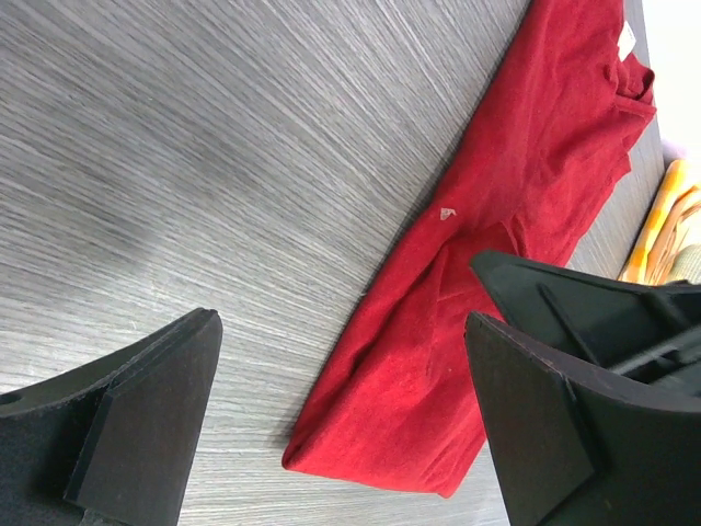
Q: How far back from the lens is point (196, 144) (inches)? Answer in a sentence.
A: From where the picture was taken, point (196, 144) is about 6.4 inches away.
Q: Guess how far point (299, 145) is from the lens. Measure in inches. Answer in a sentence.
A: Point (299, 145) lies at roughly 7.6 inches from the camera.
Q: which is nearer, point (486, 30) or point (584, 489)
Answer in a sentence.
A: When point (486, 30) and point (584, 489) are compared by distance to the camera, the closer is point (584, 489).
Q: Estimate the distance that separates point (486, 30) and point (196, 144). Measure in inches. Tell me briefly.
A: Straight-line distance, point (486, 30) to point (196, 144): 7.3 inches.
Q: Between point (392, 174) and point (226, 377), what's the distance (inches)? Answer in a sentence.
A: As the crow flies, point (392, 174) to point (226, 377) is 5.4 inches.
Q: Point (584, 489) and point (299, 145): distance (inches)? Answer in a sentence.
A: A string stretched from point (584, 489) to point (299, 145) would measure 6.4 inches.
